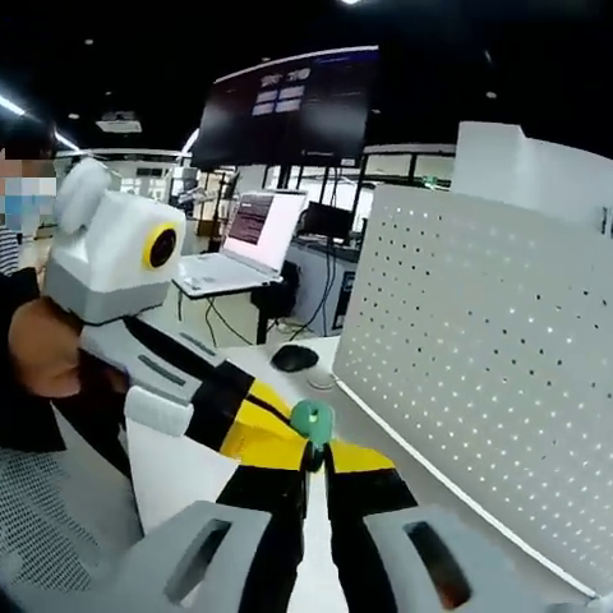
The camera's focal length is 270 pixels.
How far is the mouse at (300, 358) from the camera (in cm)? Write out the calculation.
True span ≈ 9.6 cm
Opposite edges: (272, 358), (318, 358)
Apparent span = 318 - 272 = 46 px
Distance from the camera = focal length * true span / apparent span = 270 * 9.6 / 46 = 56.3 cm
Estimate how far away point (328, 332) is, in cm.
239.7
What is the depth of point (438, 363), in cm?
32.6
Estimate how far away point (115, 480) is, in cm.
19.2
